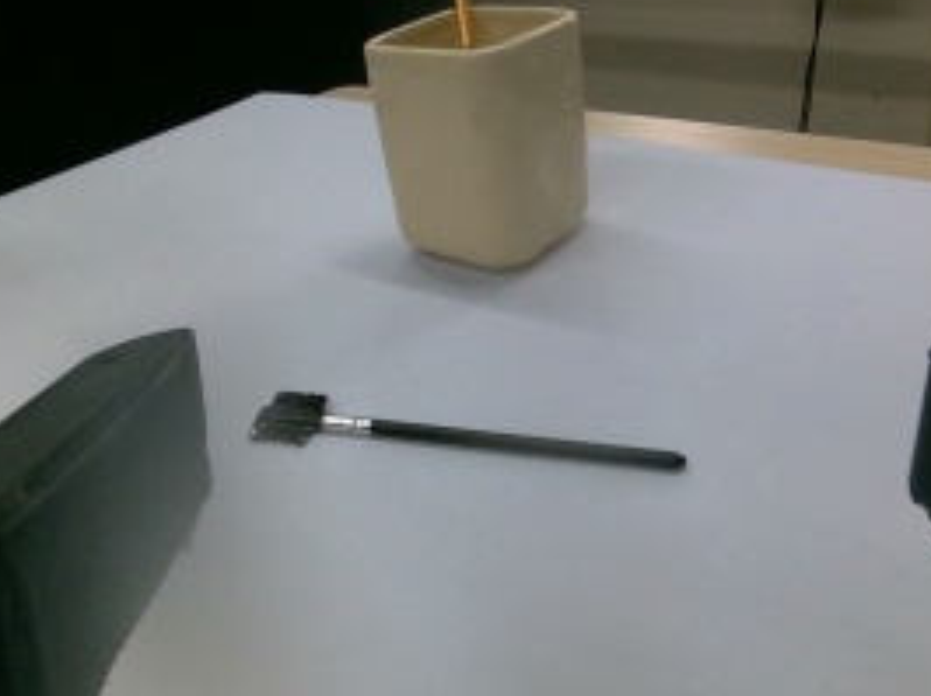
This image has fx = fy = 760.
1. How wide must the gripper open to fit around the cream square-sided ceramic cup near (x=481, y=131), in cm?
9.7
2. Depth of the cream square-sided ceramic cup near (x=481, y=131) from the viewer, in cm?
33.3
